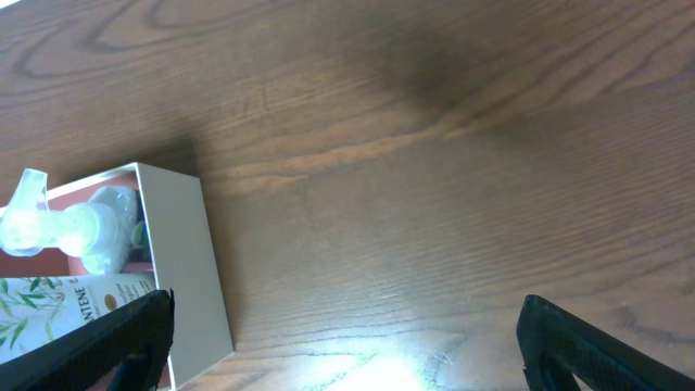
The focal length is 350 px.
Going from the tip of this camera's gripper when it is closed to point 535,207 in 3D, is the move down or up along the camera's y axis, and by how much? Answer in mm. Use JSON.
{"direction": "up", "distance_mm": 22}

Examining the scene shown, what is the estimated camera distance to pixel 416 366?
31.9cm

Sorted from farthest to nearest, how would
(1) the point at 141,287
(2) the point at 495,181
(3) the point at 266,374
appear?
(3) the point at 266,374
(2) the point at 495,181
(1) the point at 141,287

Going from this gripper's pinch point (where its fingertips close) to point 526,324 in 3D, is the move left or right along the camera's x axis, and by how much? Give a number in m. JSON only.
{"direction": "right", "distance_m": 0.049}

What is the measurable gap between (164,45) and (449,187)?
14.42 inches

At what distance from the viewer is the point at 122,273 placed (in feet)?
0.946

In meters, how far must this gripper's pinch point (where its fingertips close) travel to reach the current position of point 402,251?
0.245

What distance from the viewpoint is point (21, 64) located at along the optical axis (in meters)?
0.460

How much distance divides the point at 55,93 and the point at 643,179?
2.128 feet

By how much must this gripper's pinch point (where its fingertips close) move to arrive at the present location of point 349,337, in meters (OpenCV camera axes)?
(0.005, 0.101, 0.240)

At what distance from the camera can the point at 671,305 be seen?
11.16 inches

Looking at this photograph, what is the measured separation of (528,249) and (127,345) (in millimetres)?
315

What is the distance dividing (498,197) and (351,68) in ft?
0.633

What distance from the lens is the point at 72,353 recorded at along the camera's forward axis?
0.061 metres

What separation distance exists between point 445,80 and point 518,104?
71 millimetres

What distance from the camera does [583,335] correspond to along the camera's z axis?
72 millimetres

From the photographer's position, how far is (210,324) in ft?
1.106

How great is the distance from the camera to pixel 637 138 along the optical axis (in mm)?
302

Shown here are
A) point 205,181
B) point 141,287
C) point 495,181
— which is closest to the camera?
point 141,287

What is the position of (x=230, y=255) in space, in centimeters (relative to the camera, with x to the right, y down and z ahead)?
(-11.9, 6.5, 36.9)

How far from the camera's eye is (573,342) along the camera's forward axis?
0.243 ft

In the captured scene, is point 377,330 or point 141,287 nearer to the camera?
point 141,287

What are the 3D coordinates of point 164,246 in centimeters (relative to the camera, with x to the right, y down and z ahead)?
(-15.2, 4.4, 29.7)

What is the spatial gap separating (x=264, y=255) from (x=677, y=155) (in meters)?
0.381

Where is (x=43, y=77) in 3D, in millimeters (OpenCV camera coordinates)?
(-387, -150, 449)

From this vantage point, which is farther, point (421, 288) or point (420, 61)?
point (420, 61)
